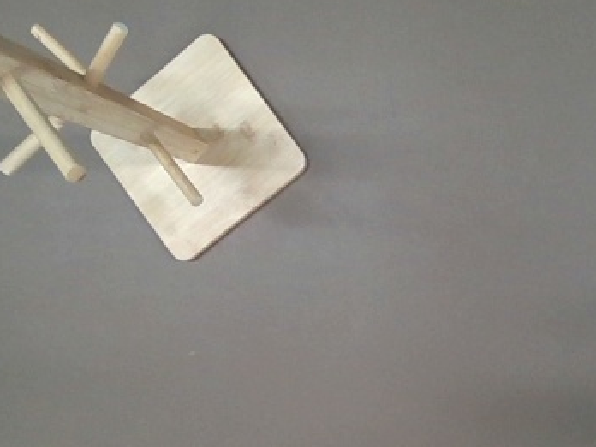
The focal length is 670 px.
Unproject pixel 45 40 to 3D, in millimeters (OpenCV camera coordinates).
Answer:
(-176, -127, 495)

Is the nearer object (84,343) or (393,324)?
(393,324)

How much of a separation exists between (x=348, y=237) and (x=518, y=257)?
6.26 inches

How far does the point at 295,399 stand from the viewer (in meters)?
0.639

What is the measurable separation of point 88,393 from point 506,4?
55.5 cm

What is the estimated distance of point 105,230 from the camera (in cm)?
68.8

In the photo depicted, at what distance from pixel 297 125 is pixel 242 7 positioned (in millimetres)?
125

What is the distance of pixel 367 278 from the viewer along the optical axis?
2.065ft

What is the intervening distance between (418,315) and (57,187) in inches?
15.25

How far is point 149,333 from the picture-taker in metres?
0.674

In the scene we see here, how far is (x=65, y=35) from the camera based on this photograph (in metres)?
0.704

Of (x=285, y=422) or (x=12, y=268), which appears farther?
(x=12, y=268)

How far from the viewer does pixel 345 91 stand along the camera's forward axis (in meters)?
0.641

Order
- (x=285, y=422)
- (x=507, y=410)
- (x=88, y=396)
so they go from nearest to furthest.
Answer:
(x=507, y=410), (x=285, y=422), (x=88, y=396)

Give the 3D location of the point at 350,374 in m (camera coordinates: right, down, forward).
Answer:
(0.051, 0.146, 0.629)

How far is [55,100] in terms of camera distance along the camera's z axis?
41.4cm

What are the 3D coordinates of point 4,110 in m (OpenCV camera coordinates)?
(-0.299, -0.113, 0.717)

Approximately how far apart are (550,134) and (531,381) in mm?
227

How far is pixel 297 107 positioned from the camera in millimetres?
650

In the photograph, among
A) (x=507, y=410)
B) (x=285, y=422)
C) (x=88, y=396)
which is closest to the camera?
(x=507, y=410)

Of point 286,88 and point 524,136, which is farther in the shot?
point 286,88

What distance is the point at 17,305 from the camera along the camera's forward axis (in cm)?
70.6

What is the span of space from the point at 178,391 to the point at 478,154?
0.373 meters
